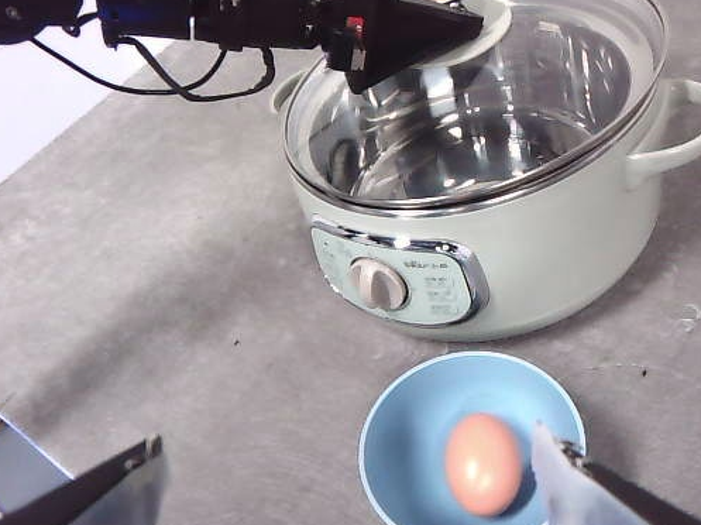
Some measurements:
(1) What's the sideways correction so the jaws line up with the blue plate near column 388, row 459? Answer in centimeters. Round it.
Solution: It comes to 2 cm right.
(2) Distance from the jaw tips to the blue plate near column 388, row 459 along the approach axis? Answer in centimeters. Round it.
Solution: Close to 20 cm.
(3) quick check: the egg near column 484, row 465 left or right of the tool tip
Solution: right
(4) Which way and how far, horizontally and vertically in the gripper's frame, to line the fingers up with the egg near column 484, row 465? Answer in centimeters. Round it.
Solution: Go 7 cm right and 12 cm down.
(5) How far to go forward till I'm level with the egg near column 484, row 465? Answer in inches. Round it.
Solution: 7 in forward.
